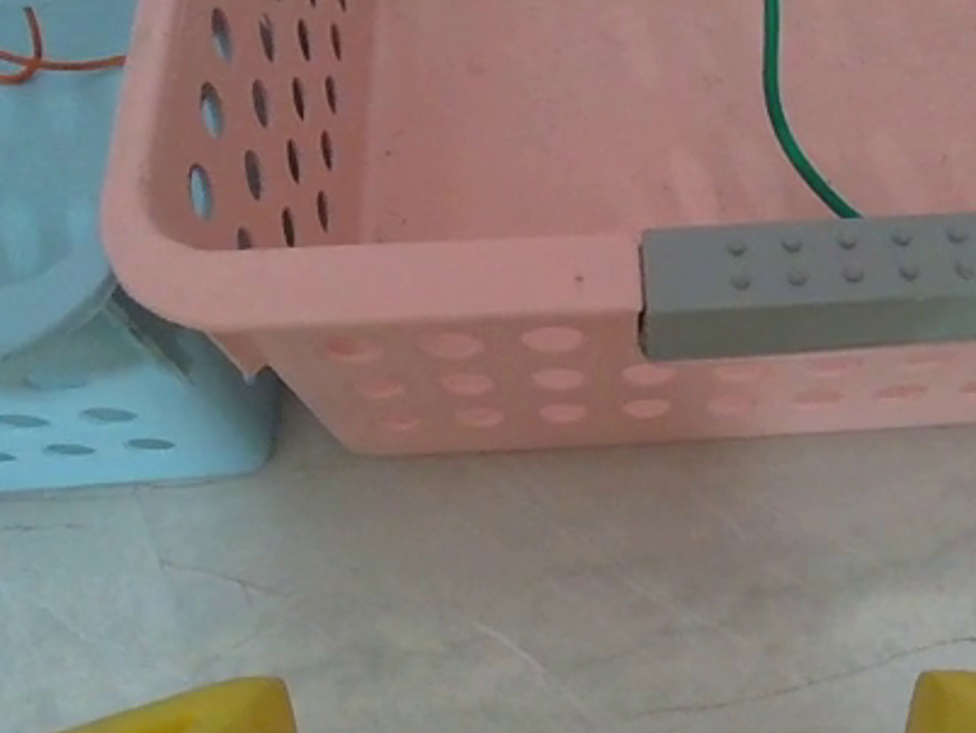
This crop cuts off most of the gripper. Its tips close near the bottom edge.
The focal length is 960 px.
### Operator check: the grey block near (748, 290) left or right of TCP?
Right

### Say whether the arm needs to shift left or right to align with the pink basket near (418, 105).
Left

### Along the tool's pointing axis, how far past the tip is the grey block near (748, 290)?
About 3.2 centimeters

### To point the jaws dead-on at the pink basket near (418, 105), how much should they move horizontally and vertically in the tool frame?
Left 4.1 centimeters, up 2.8 centimeters

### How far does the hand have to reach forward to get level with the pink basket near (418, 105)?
About 16.0 centimeters

